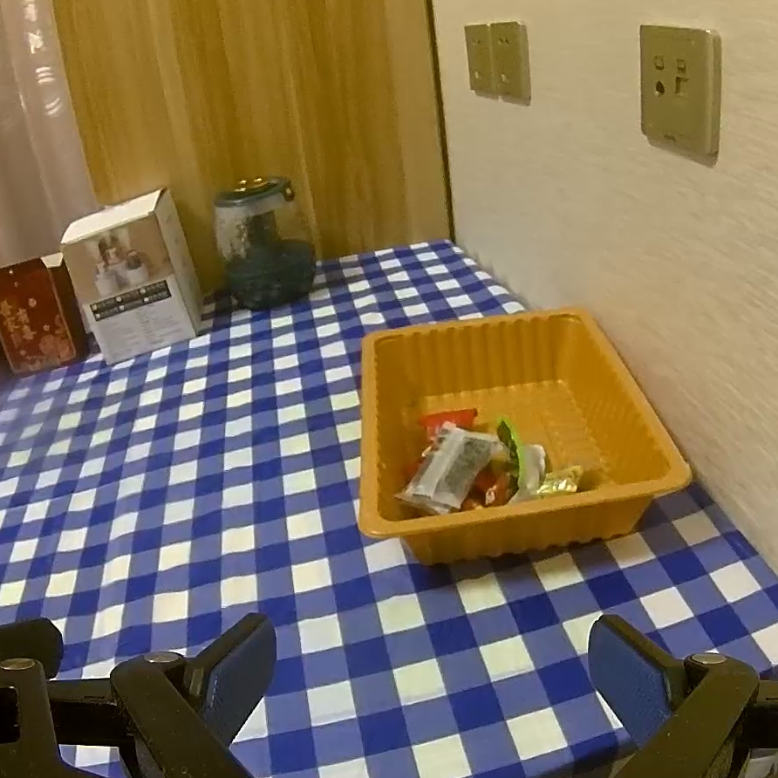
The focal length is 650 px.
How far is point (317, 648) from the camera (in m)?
0.410
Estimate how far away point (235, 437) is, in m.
0.614
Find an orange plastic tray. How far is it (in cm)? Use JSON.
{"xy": [548, 371], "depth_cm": 61.7}
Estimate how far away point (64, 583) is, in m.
0.480
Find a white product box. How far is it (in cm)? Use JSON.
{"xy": [131, 269], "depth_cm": 72.5}
